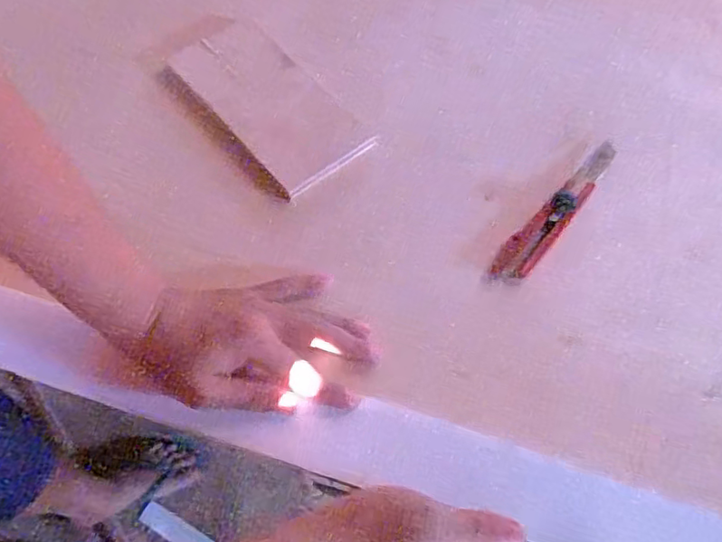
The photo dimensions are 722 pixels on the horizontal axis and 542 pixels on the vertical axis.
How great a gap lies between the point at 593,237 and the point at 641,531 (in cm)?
23.7

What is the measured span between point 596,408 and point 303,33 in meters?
0.458

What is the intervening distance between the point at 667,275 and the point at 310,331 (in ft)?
1.034

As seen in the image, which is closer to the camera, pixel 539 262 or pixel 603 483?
pixel 603 483

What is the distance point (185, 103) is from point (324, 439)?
12.82 inches

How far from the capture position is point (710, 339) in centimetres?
47.8

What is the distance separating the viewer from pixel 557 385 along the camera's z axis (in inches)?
17.76

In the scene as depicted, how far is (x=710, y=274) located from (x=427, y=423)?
293 millimetres

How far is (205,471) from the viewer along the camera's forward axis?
0.506m

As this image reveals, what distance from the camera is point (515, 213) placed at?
51.4 centimetres

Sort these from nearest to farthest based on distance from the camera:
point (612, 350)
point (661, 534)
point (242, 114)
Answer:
point (661, 534) < point (612, 350) < point (242, 114)

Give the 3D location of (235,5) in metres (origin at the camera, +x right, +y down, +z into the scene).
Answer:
(-0.135, -0.285, 0.620)

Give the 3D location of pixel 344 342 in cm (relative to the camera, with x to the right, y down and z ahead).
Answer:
(-1.3, 5.5, 44.4)

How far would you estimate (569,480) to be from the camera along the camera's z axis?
403 millimetres

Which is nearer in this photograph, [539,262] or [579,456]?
[579,456]

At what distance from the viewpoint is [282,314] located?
1.425ft

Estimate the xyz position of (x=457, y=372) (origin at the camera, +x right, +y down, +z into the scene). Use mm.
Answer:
(75, 79, 454)

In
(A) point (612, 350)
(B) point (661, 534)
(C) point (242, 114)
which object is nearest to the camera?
(B) point (661, 534)

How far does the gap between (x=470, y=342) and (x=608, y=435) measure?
12.0 centimetres

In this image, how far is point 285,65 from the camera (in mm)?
576

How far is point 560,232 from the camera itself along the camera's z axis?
19.61 inches

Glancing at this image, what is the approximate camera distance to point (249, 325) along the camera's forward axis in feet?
1.366

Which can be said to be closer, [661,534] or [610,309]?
[661,534]
